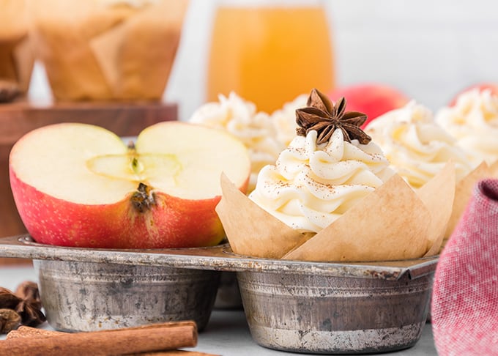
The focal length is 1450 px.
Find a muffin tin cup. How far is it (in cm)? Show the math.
Position in the image: (334, 311)
Edge pixels: (244, 308), (426, 314)
Span in pixels = sqrt((426 - 244)^2 + (314 - 308)^2) = 182 px
Real span ≈ 5.8 cm
Depth = focal length * real span / span in pixels = 1450 * 5.8 / 182 = 46.2 cm
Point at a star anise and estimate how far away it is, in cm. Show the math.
Position in the image: (329, 119)
Edge pixels: (296, 110), (370, 138)
Span in pixels = sqrt((370 - 296)^2 + (138 - 110)^2) = 79 px
Real span ≈ 2.7 cm
Depth = focal length * real span / span in pixels = 1450 * 2.7 / 79 = 49.6 cm
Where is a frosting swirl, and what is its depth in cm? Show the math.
Position in the image: (319, 179)
Edge pixels: (256, 203), (384, 157)
Span in pixels = sqrt((384 - 256)^2 + (203 - 157)^2) = 136 px
Real span ≈ 4.4 cm
Depth = focal length * real span / span in pixels = 1450 * 4.4 / 136 = 46.9 cm
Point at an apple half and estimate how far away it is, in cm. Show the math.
Position in the image: (125, 185)
Edge pixels: (11, 187), (246, 181)
Span in pixels = sqrt((246 - 11)^2 + (187 - 181)^2) = 235 px
Real span ≈ 8.3 cm
Depth = focal length * real span / span in pixels = 1450 * 8.3 / 235 = 51.2 cm
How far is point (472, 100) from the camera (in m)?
0.63
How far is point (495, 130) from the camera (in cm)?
60.3
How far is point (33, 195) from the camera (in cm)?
50.2
